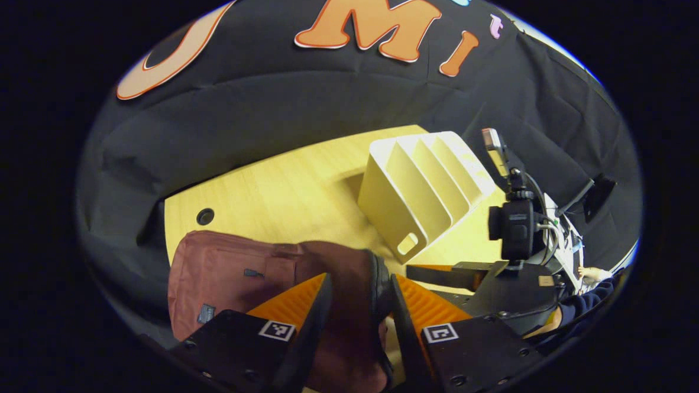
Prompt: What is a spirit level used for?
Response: A spirit level is used to check whether a surface is perfectly horizontal or vertical.

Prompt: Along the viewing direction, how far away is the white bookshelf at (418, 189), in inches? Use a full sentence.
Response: The range from the camera to the white bookshelf at (418, 189) is 15.2 inches.

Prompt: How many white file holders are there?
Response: Just one

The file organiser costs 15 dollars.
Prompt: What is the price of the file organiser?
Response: 15 dollars

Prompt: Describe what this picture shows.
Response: A gripper with orange and black fingers reaches over a reddish-brown bag on a light wooden table, with a white divided file holder nearby and large orange letters on black cloth behind.

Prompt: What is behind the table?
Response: Black fabric hangs behind the table.

